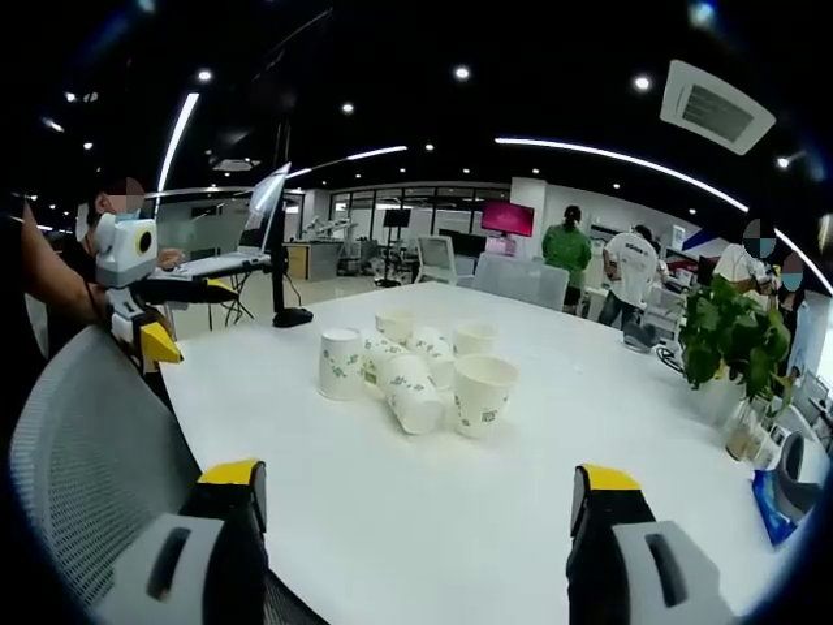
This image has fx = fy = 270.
Does the upright cup @ 484,393 stretch wider than 9 cm? no
How far from the camera would you say the tipped cup @ 414,397 is? 29.3 cm
Please give distance of the tipped cup @ 414,397 from the upright cup @ 484,393. 7.6 cm
